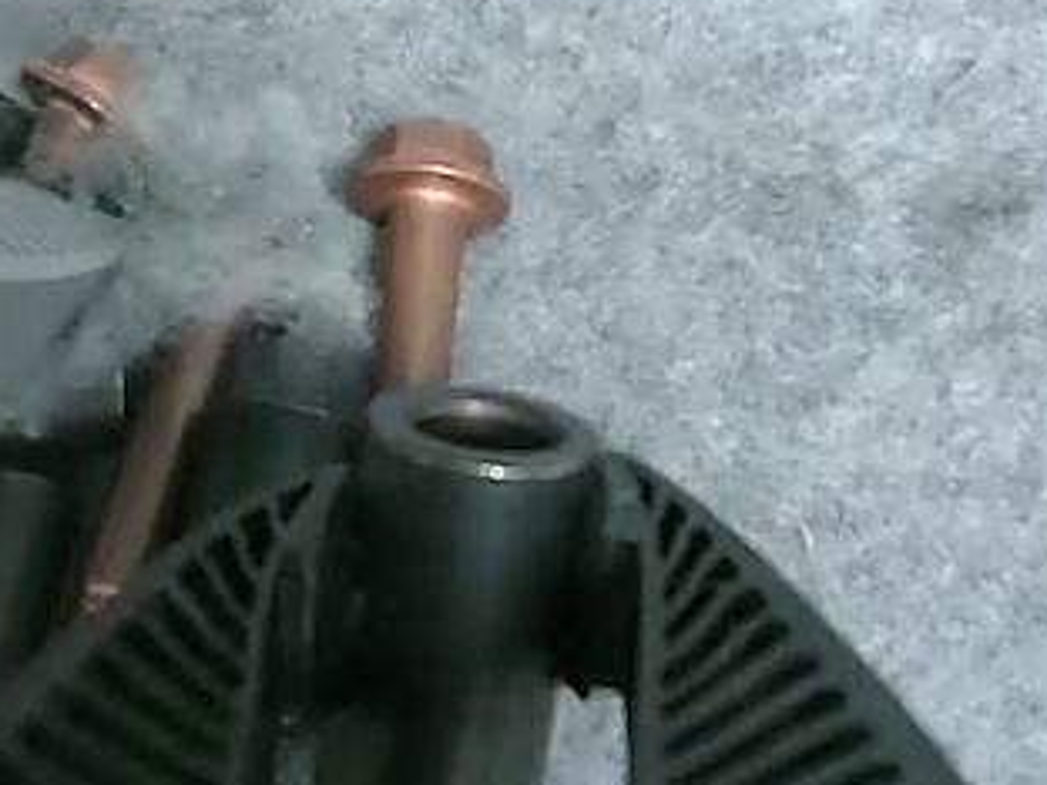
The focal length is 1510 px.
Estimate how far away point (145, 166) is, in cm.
19.4
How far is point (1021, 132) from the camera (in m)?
0.190
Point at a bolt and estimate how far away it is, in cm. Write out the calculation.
Position in the image: (424, 182)
Endpoints: (418, 118), (451, 364)
Size in the image = √((451 − 418)² + (364 − 118)²) = 248 px
Physical size ≈ 3.0 cm
Distance = focal length × physical size ÷ size in the image = 1510 × 3.0 ÷ 248 = 18.3 cm
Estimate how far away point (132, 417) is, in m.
0.172
